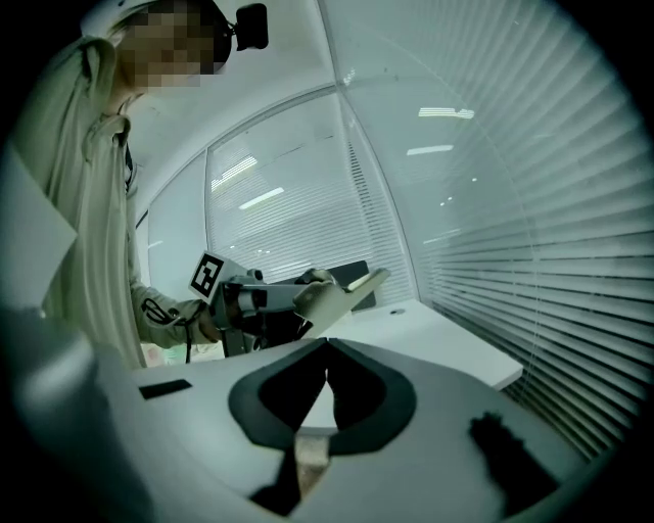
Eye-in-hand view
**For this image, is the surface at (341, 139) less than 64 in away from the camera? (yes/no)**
yes

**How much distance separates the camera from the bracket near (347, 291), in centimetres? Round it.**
19

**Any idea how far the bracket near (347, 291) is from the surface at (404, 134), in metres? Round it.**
0.62

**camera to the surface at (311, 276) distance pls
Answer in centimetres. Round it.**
20

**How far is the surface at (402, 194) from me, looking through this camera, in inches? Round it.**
26

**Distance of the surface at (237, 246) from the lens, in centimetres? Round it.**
90

